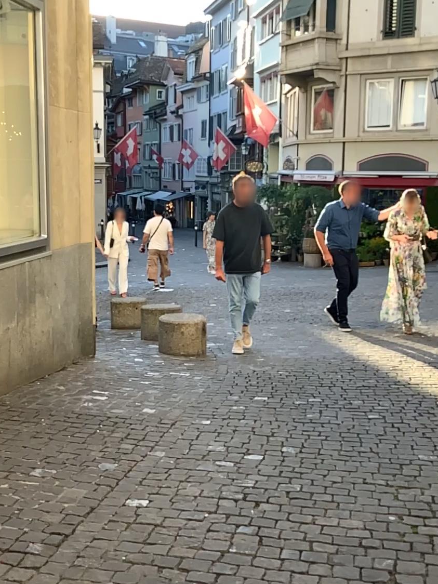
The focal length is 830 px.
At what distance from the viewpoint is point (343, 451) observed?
4702mm

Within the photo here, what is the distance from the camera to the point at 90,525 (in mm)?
3464

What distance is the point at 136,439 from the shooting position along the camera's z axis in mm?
4780

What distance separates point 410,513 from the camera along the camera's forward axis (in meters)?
3.75

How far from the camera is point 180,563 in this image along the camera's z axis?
10.2ft

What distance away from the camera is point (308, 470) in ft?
14.2

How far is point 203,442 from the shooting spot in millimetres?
4772

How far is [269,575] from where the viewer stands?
3048 millimetres
